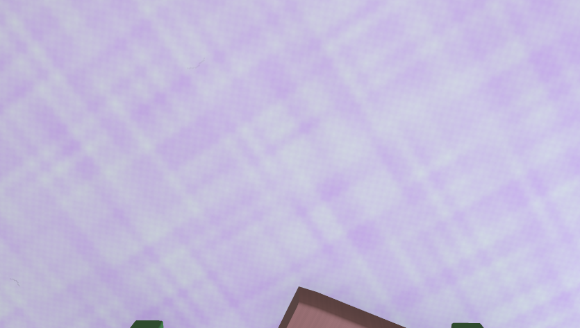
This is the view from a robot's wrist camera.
[request] What's the camera depth reading for the point at [271, 213]? Use a full sentence.
[reply] The distance from the camera to the point at [271, 213] is 5.3 inches.
[request] Say the depth of the point at [72, 265]. Use a full sentence.
[reply] Looking through the camera, the point at [72, 265] is about 5.6 inches away.
[request] Need depth of the point at [120, 304] from the camera. Use a full sentence.
[reply] The point at [120, 304] sits 5.7 inches from the camera.
